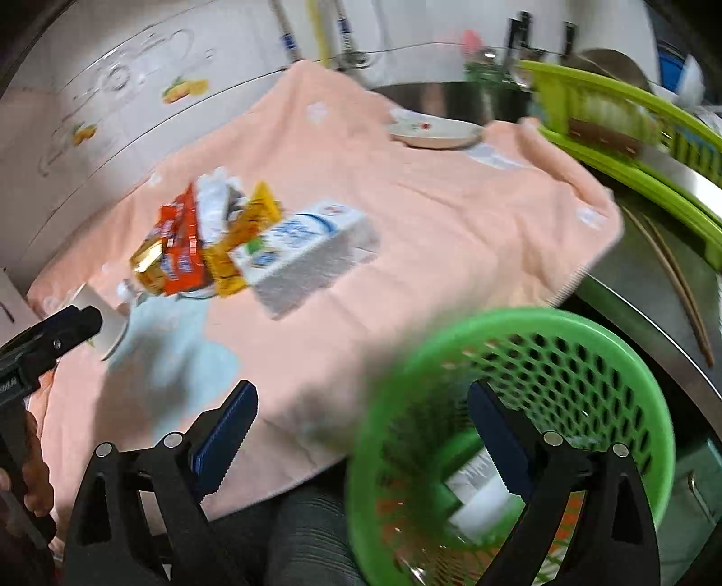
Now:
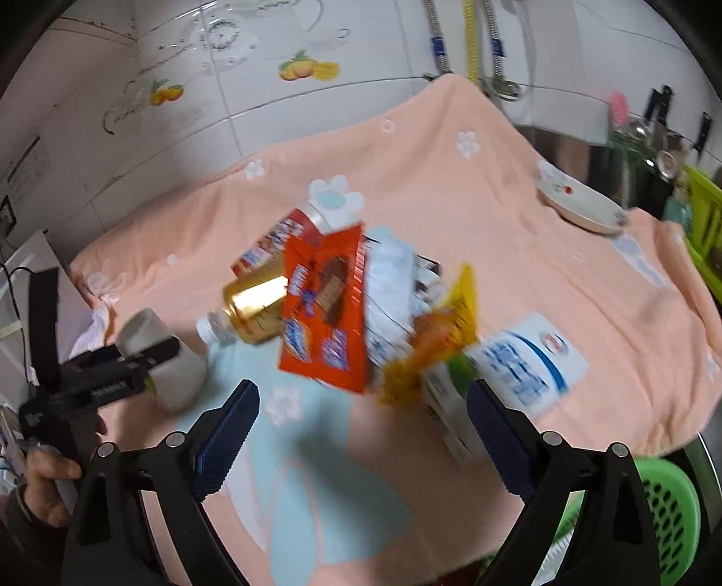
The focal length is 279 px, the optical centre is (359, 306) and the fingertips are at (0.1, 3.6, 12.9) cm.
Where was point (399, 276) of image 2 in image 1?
[217, 202]
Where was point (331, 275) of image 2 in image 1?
[182, 217]
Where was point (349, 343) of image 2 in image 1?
[190, 252]
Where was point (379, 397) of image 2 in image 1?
[221, 289]
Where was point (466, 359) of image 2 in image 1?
[260, 237]
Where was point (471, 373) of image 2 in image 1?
[259, 242]
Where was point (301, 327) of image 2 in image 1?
[168, 256]
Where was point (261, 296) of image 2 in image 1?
[152, 252]
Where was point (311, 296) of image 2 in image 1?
[174, 235]
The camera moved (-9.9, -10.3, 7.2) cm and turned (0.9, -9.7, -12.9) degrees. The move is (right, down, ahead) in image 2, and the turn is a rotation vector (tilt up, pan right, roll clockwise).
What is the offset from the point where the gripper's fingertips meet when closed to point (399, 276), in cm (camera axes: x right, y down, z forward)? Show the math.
Match in image 1: (217, 202)
Lens distortion: too large to triangulate
Depth by eye ≈ 18.3 cm
Right of the camera = (x − centre x) × depth ÷ focal length = (399 − 359) × 18.3 ÷ 279 = 2.6 cm
Down from the camera = (y − centre y) × depth ÷ focal length = (276 − 306) × 18.3 ÷ 279 = -2.0 cm
Offset = (right, down, depth) − fingertips = (2.6, -2.0, 18.3) − (0.1, 3.6, 12.9) = (2.5, -5.6, 5.4) cm
Would closing now pinch that exact spot? no
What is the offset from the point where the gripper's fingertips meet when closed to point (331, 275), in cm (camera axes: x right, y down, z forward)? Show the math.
Match in image 1: (182, 217)
Lens distortion: too large to triangulate
Depth by eye ≈ 19.8 cm
Right of the camera = (x − centre x) × depth ÷ focal length = (331 − 359) × 19.8 ÷ 279 = -2.0 cm
Down from the camera = (y − centre y) × depth ÷ focal length = (275 − 306) × 19.8 ÷ 279 = -2.2 cm
Offset = (right, down, depth) − fingertips = (-2.0, -2.2, 19.8) − (0.1, 3.6, 12.9) = (-2.1, -5.8, 6.9) cm
Would closing now pinch that exact spot? no
